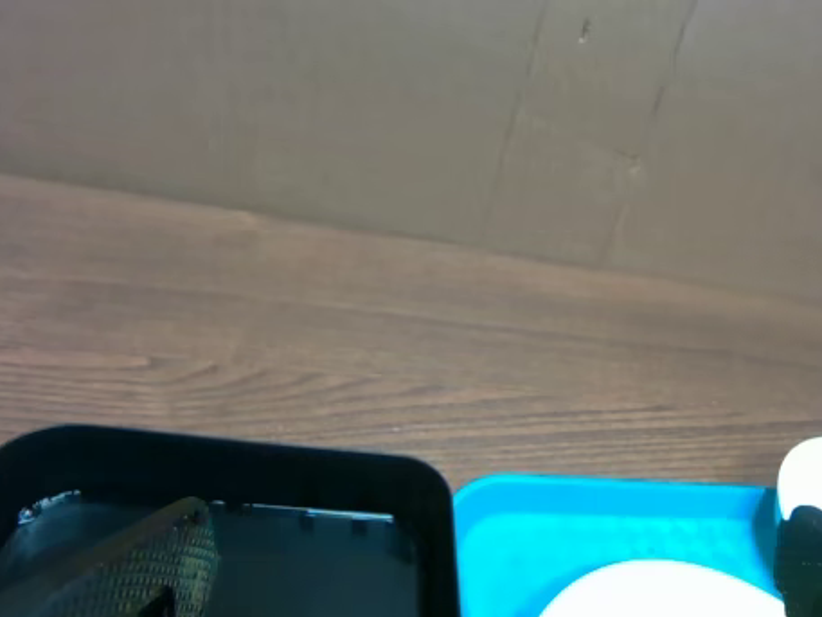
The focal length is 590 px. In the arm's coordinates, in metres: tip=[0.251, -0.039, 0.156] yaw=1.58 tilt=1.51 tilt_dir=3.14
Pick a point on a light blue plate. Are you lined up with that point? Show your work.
Light blue plate: pixel (545, 527)
Where the gripper would land, going straight down: below the image
Offset right in the image ≈ 0.071 m
Offset up in the image ≈ 0.158 m
Image right, in the arm's axes = (cos(yaw), sin(yaw)) = (cos(1.58), sin(1.58)) = (-0.009, 1.000)
Image up, in the arm's axes = (-sin(yaw), cos(yaw)) = (-1.000, -0.009)
Move = offset right × image right + offset up × image up = 0.071 × (-0.009, 1.000) + 0.158 × (-1.000, -0.009) = (-0.159, 0.070) m
New position = tip + move = (0.251, -0.039) + (-0.159, 0.070) = (0.092, 0.031) m
Length of the move = √((-0.159)² + 0.070²) = 0.174 m
Lined up (within 0.02 m)? 0.174 ≥ 0.02, so no
